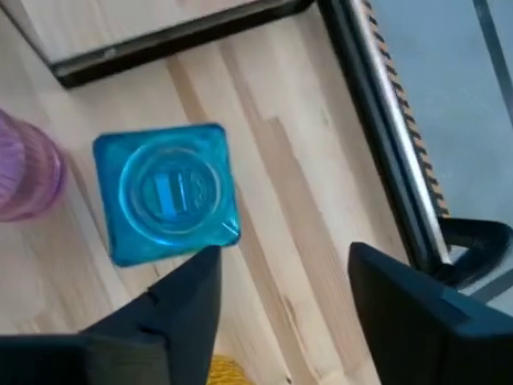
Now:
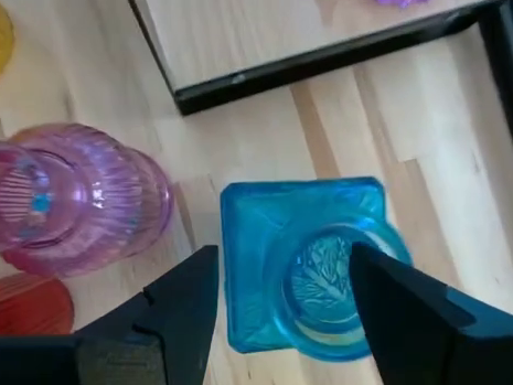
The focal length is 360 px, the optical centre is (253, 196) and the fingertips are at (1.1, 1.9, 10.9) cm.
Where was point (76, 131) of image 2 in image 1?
out of view
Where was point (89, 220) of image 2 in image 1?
out of view
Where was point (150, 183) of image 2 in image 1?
[35, 144]
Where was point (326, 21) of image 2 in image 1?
[181, 2]
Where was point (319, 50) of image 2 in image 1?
[179, 25]
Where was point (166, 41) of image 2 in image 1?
[37, 21]
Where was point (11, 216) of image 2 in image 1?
out of view
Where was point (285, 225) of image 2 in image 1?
[138, 158]
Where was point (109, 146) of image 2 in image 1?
out of view
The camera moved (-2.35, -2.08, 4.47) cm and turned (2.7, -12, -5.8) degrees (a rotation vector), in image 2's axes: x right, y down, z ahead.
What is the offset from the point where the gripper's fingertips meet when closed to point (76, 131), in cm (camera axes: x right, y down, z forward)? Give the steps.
Match in image 1: out of view, so can't triangulate
Estimated depth ≈ 12.9 cm
Right of the camera = (x − centre x) × depth ÷ focal length = (76 − 253) × 12.9 ÷ 360 = -6.3 cm
Down from the camera = (y − centre y) × depth ÷ focal length = (131 − 196) × 12.9 ÷ 360 = -2.3 cm
Offset = (right, down, depth) − fingertips = (-6.3, -2.3, 12.9) − (1.1, 1.9, 10.9) = (-7.4, -4.2, 2.0) cm
Between the fingers? no
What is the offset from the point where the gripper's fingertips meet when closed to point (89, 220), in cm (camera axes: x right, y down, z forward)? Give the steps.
Match in image 1: out of view, so can't triangulate
Estimated depth ≈ 12.0 cm
Right of the camera = (x − centre x) × depth ÷ focal length = (89 − 253) × 12.0 ÷ 360 = -5.5 cm
Down from the camera = (y − centre y) × depth ÷ focal length = (220 − 196) × 12.0 ÷ 360 = 0.8 cm
Offset = (right, down, depth) − fingertips = (-5.5, 0.8, 12.0) − (1.1, 1.9, 10.9) = (-6.6, -1.1, 1.1) cm
Between the fingers? no
